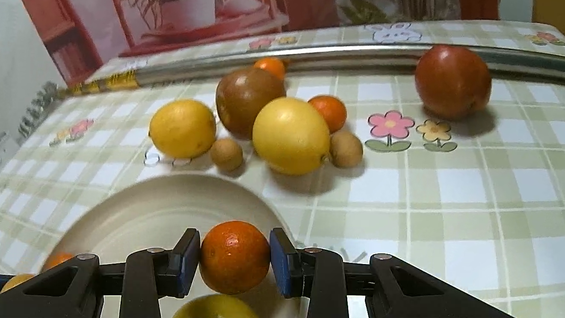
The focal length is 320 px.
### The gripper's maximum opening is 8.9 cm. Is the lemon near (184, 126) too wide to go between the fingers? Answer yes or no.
no

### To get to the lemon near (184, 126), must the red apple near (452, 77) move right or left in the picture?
left

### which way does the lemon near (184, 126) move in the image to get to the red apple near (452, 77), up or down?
up

